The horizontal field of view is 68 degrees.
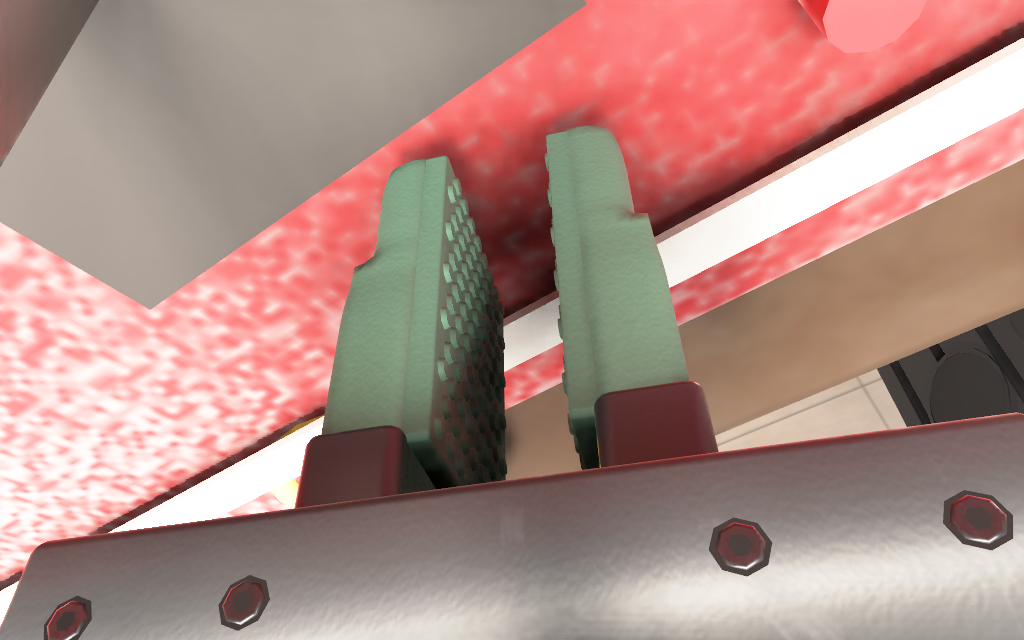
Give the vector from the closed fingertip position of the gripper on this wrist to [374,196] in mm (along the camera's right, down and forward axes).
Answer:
(-26, -7, 5)

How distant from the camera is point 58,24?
0.273ft

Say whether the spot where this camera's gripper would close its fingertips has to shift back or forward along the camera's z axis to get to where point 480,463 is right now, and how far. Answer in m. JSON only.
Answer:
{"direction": "back", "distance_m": 0.025}

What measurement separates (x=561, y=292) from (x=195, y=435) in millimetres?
127

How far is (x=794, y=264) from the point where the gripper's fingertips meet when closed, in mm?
64

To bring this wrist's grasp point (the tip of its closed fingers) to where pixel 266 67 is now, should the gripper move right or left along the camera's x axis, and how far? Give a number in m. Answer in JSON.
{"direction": "left", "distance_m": 0.039}

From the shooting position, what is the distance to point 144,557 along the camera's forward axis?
73 mm

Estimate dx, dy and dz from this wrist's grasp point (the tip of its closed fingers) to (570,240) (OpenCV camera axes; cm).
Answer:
(0.6, 0.5, -3.2)

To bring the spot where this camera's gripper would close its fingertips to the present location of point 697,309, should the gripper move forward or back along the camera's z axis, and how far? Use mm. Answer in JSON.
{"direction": "forward", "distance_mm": 35}

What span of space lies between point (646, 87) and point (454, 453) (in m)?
0.07

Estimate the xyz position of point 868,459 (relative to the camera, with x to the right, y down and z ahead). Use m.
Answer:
(0.030, 0.012, 0.063)

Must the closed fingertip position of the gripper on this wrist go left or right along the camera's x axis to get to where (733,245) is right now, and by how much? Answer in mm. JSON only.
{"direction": "right", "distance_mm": 39}

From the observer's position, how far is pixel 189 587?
0.229ft

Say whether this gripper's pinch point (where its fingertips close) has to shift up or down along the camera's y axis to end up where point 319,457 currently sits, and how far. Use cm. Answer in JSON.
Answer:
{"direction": "down", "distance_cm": 3.0}

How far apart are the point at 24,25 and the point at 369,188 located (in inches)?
2.44

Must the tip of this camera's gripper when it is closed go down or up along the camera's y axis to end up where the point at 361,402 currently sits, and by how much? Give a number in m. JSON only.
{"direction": "down", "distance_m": 0.025}

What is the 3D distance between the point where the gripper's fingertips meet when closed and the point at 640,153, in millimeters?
25

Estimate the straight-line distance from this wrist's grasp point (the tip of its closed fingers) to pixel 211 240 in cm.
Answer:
5.8

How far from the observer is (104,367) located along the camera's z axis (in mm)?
163

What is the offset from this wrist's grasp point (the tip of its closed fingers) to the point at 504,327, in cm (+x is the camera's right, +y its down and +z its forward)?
(-0.3, 1.7, 2.2)
